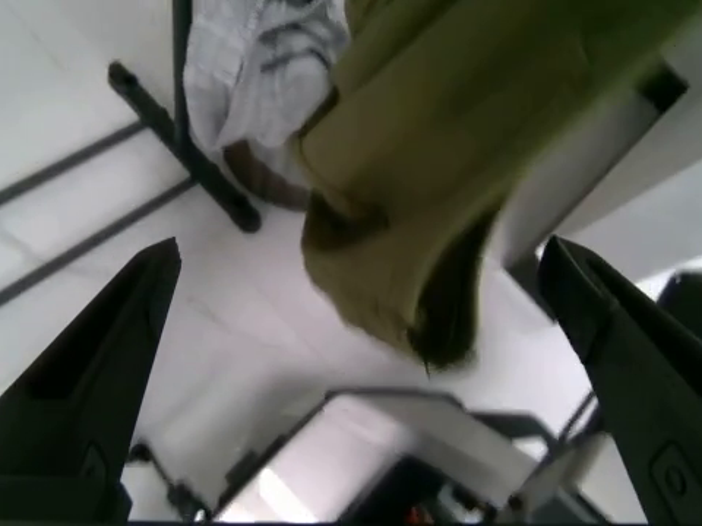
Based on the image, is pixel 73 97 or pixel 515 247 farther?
pixel 515 247

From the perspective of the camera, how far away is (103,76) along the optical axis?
866mm

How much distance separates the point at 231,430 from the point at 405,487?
31.4 centimetres

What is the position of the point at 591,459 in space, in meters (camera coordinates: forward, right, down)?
(0.334, 0.167, 0.137)

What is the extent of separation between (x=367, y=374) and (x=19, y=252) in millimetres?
597

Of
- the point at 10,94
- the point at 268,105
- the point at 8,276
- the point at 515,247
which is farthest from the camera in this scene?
the point at 515,247

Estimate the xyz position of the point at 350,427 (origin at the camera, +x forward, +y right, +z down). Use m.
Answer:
(0.514, -0.001, 0.180)

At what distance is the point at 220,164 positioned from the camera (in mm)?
861

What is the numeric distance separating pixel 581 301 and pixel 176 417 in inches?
25.06

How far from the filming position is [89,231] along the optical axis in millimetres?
748

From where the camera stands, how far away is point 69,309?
694mm

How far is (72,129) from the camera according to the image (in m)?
0.806

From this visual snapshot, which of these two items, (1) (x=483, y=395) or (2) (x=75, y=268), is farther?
(1) (x=483, y=395)

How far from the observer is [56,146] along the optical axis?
78.5cm

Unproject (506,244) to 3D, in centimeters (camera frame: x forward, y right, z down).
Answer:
(101.8, 33.0, -3.9)

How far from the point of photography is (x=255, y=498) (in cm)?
45.8

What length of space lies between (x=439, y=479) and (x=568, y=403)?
509mm

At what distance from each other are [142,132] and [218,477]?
2.004ft

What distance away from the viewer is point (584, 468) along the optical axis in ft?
1.087

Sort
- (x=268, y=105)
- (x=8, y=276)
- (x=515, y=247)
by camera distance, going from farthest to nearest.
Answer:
(x=515, y=247) → (x=8, y=276) → (x=268, y=105)

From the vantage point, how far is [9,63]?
81.6cm

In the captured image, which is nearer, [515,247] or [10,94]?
[10,94]

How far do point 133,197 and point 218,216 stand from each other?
0.485 ft
